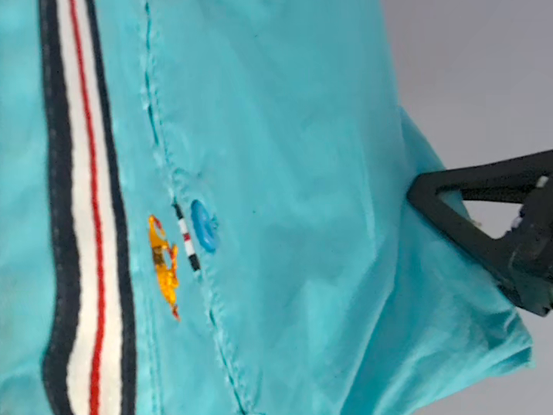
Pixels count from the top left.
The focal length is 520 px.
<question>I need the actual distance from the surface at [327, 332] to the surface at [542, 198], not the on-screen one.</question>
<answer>approximately 10.3 centimeters</answer>
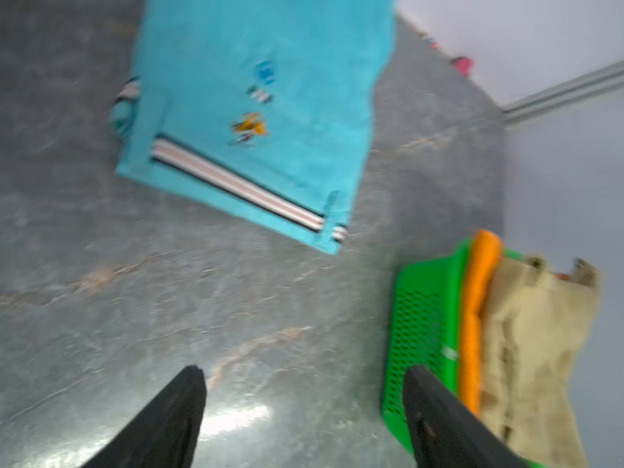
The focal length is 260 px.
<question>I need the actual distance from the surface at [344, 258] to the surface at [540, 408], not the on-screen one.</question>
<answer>approximately 33.8 centimeters</answer>
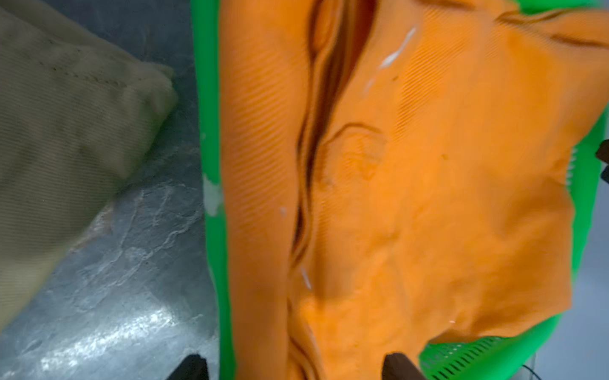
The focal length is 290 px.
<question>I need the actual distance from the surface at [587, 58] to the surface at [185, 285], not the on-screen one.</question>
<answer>approximately 31.7 centimeters</answer>
